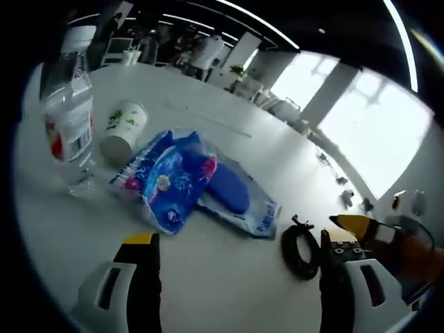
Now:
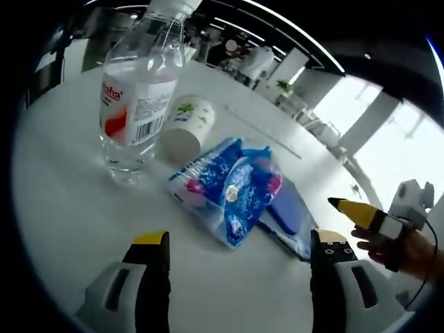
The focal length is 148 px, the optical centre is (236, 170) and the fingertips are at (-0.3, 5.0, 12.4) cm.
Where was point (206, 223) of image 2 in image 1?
[142, 215]
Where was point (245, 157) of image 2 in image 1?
[173, 147]
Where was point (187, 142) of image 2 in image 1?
[119, 145]
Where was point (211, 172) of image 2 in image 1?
[145, 167]
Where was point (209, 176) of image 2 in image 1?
[143, 172]
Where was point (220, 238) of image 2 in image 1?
[156, 226]
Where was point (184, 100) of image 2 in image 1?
[114, 108]
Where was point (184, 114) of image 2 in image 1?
[114, 121]
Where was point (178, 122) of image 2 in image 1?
[110, 130]
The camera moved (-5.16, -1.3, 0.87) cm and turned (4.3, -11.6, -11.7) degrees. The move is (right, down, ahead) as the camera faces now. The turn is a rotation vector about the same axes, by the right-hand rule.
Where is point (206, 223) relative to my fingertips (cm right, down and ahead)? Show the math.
In image 1: (142, 215)
Lens distortion: too large to triangulate
Estimated depth ≈ 13.3 cm
Right of the camera ≈ -2.9 cm
Down from the camera ≈ 5.0 cm
Offset = (right, down, depth) - fingertips = (-2.9, 5.0, 13.3) - (-0.3, 5.0, 12.4) = (-2.6, 0.0, 0.9) cm
Is that point where the fingertips would close? maybe
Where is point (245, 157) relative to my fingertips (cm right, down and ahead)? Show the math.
In image 1: (173, 147)
Lens distortion: too large to triangulate
Estimated depth ≈ 19.4 cm
Right of the camera = (x - centre x) × depth / focal length = (245 - 236) × 19.4 / 148 = 1.2 cm
Down from the camera = (y - centre y) × depth / focal length = (157 - 170) × 19.4 / 148 = -1.7 cm
Offset = (right, down, depth) - fingertips = (1.2, -1.7, 19.4) - (-0.3, 5.0, 12.4) = (1.5, -6.7, 7.0) cm
Is that point where the fingertips would close? no
